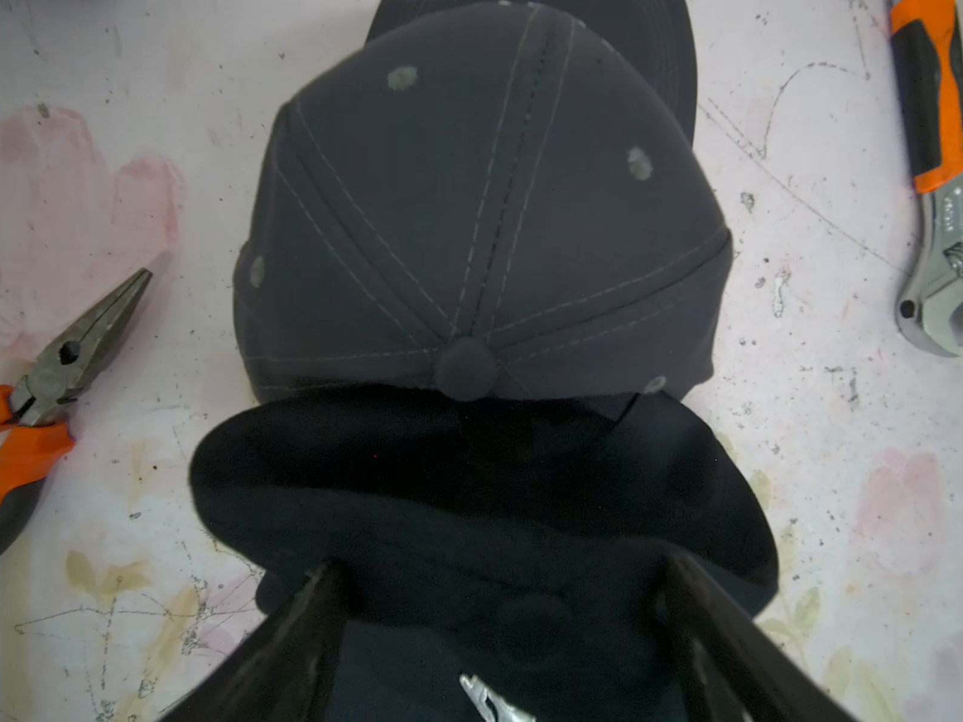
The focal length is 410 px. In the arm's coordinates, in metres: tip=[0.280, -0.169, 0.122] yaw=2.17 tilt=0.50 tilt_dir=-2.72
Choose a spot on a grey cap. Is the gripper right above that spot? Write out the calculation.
Grey cap: at (486, 244)
Spot straight below the gripper: (484, 464)
Gap right in the picture ≈ -0.004 m
Gap up in the picture ≈ 0.074 m
Picture right, in the arm's axes = (cos(yaw), sin(yaw)) = (cos(2.17), sin(2.17)) = (-0.564, 0.826)
Picture up, in the arm's axes = (-sin(yaw), cos(yaw)) = (-0.826, -0.564)
Move = gap right × picture right + gap up × picture up = -0.004 × (-0.564, 0.826) + 0.074 × (-0.826, -0.564) = (-0.059, -0.045) m
Goal = tip + move = (0.280, -0.169) + (-0.059, -0.045) = (0.221, -0.214) m
Distance to move = √((-0.059)² + (-0.045)²) = 0.074 m
Lined up (within 0.02 m)? 0.074 ≥ 0.02, so no
